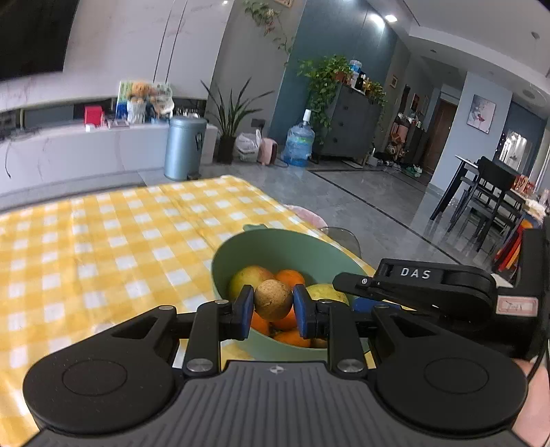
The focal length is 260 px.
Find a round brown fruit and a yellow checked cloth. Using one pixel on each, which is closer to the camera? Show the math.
Round brown fruit: at (272, 295), depth ≈ 13.4 cm
Yellow checked cloth: at (86, 264), depth ≈ 29.1 cm
Depths: 13.4 < 29.1
Closer to the camera: round brown fruit
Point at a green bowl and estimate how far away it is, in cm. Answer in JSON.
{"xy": [274, 249], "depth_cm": 35.6}
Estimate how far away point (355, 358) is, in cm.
6.3
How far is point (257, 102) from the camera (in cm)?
217.8
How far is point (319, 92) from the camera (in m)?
2.39
